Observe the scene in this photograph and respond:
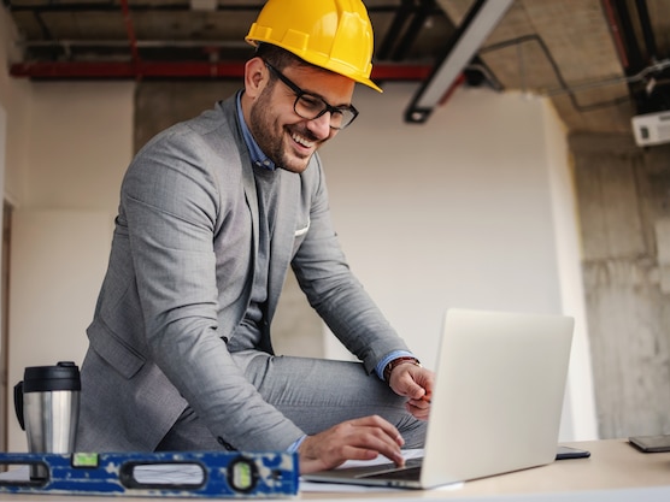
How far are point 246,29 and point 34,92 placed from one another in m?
1.51

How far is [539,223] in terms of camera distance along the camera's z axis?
19.3ft

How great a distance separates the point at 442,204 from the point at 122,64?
236cm

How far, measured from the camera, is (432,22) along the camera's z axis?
5.67m

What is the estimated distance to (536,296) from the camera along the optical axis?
578 centimetres

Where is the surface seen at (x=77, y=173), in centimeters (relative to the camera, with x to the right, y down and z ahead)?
(-172, -52, 569)

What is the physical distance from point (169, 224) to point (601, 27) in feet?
12.8

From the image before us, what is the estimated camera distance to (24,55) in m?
5.80

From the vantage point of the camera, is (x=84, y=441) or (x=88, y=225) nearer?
(x=84, y=441)

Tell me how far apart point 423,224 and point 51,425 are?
471 cm

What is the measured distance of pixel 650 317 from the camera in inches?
244

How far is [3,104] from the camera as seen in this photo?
16.6 feet

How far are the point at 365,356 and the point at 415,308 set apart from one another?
13.1ft

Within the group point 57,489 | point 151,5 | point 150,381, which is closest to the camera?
point 57,489

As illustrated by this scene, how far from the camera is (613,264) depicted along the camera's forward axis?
6.22m

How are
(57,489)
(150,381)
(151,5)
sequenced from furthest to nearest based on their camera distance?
(151,5) > (150,381) > (57,489)

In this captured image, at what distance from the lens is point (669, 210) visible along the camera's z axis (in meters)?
6.33

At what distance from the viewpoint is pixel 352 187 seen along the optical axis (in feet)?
19.2

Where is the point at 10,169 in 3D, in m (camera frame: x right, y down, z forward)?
(-1.99, -0.50, 5.23)

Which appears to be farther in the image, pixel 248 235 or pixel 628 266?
pixel 628 266

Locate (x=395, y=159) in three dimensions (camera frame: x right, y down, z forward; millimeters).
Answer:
(423, -637, 5935)

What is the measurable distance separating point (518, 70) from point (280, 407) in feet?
14.4

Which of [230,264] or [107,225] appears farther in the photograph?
[107,225]
